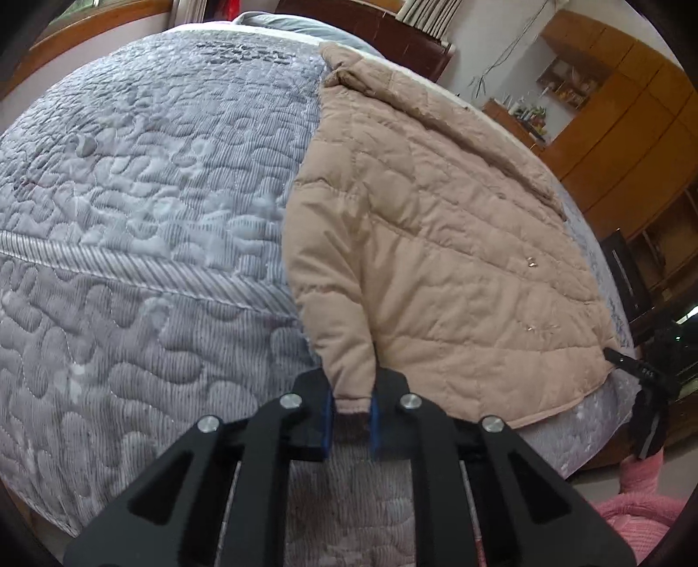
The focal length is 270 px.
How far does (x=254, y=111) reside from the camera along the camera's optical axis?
0.608ft

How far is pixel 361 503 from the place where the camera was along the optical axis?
8.8 cm

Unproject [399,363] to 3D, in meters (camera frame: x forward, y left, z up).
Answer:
(0.121, -0.023, -0.036)

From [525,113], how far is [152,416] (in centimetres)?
369.2

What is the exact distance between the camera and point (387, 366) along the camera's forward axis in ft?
0.390

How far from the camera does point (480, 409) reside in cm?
12.3

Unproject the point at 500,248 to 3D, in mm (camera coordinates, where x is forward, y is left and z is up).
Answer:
(199, -127, 33)

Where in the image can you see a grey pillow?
(279,19)

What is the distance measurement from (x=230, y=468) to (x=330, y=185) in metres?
0.134

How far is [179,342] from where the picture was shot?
92 millimetres

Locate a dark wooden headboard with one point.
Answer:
(371, 22)

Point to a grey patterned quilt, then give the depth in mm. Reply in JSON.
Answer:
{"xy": [130, 209], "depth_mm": 106}

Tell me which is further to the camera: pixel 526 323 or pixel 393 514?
pixel 526 323

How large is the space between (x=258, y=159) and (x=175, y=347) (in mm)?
130

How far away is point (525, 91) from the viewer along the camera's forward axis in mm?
2010

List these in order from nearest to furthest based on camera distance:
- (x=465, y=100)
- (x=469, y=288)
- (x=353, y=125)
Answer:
(x=469, y=288), (x=353, y=125), (x=465, y=100)

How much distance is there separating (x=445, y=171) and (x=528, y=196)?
0.211 meters

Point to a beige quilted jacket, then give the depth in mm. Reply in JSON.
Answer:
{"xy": [436, 244], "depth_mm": 165}

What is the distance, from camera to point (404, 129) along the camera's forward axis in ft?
0.758

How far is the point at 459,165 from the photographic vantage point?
0.244 meters

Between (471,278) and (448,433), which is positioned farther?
(471,278)
